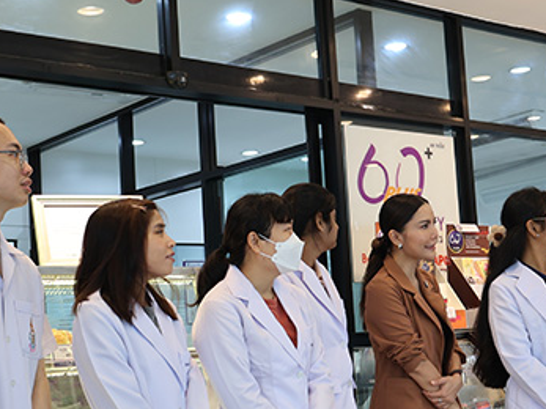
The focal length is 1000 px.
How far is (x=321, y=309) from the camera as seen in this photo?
3601 millimetres

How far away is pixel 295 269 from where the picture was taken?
11.2 feet

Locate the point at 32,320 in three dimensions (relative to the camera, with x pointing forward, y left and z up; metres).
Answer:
(2.70, 0.64, -0.31)

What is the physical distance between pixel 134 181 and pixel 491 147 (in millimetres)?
2545

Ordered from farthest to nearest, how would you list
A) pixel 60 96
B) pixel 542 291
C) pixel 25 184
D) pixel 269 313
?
pixel 60 96
pixel 542 291
pixel 269 313
pixel 25 184

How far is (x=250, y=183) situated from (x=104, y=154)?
2121 mm

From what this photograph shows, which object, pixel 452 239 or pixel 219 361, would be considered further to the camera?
pixel 452 239

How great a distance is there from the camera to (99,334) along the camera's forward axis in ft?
9.20

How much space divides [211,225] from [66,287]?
2.76 m

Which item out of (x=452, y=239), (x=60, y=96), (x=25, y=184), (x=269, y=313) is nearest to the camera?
(x=25, y=184)

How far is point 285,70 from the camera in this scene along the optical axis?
5.57 m

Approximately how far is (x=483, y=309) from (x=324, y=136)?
2.06 m

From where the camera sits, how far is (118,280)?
9.46ft

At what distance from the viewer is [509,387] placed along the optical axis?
384 centimetres

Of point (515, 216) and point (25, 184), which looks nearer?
point (25, 184)

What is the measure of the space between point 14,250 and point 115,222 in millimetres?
303

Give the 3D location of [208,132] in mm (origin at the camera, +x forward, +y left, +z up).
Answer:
(6318, 402, 447)

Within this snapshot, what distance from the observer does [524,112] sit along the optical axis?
6756 mm

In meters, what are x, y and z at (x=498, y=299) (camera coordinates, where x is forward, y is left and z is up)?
(3.85, -0.88, -0.37)

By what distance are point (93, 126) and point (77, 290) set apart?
5.02 m

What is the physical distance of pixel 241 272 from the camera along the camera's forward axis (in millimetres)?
3272

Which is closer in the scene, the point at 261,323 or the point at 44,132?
the point at 261,323

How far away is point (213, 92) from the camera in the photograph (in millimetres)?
5199
